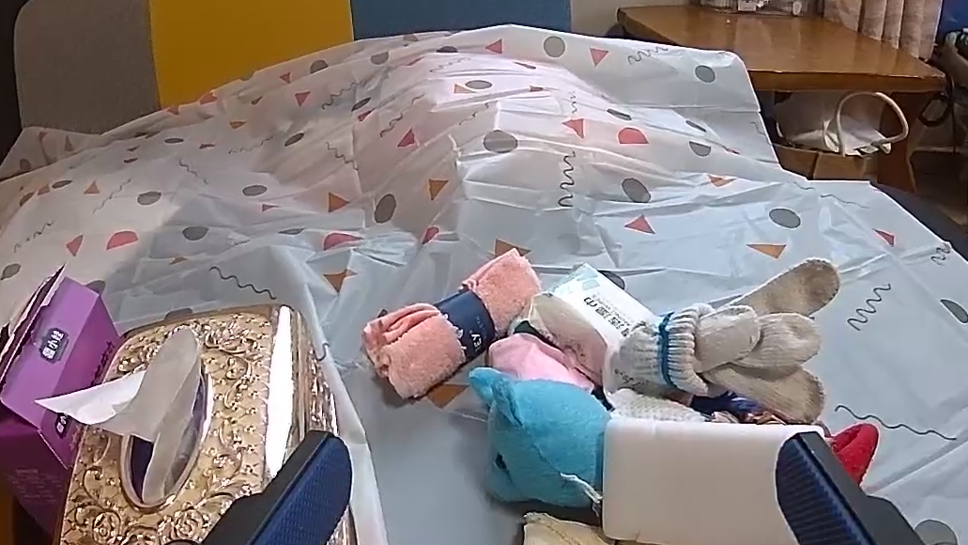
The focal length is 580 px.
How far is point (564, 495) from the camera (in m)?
0.26
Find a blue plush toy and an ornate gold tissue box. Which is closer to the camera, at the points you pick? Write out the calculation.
Blue plush toy: at (546, 429), depth ≈ 25.8 cm
Ornate gold tissue box: at (265, 396), depth ≈ 22.0 cm
Comparison: 22.0 < 25.8
Closer: ornate gold tissue box
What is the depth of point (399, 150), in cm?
57.9
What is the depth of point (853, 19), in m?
1.21
